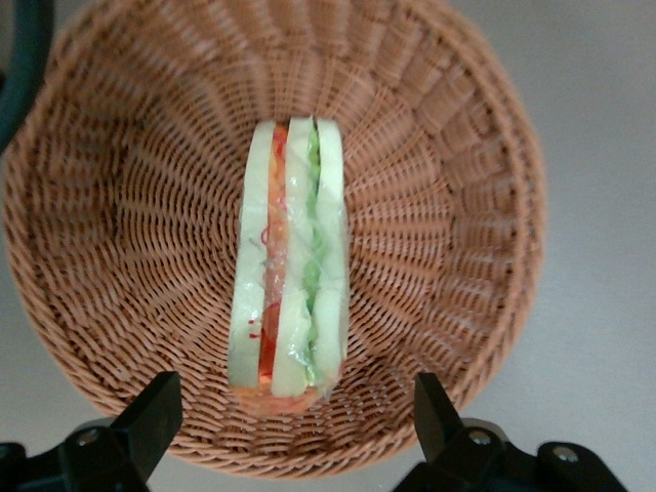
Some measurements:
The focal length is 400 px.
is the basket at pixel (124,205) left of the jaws yes
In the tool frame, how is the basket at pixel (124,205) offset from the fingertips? 12.2 cm left, 6.5 cm up, 10.9 cm forward
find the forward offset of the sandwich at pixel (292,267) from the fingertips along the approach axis ~1.2 cm
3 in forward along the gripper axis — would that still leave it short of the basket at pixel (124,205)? yes
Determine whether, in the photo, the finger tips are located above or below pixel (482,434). above
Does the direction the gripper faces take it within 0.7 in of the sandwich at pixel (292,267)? no
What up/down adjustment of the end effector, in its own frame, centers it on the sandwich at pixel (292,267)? 4.4 cm up
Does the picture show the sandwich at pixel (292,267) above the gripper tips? yes
